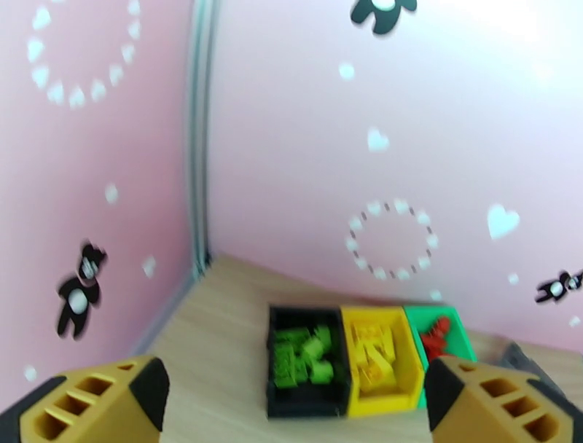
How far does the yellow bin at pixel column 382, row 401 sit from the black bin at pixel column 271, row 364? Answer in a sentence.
The vector from the black bin at pixel column 271, row 364 to the yellow bin at pixel column 382, row 401 has a length of 18.2 centimetres.
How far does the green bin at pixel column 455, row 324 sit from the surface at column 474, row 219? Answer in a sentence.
The vector from the surface at column 474, row 219 to the green bin at pixel column 455, row 324 has a length of 20.1 centimetres.
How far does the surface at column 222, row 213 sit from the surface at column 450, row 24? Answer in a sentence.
The vector from the surface at column 450, row 24 to the surface at column 222, row 213 has a length of 54.4 centimetres.
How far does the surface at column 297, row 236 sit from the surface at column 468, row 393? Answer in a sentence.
The vector from the surface at column 468, row 393 to the surface at column 297, row 236 has a length of 52.8 centimetres.
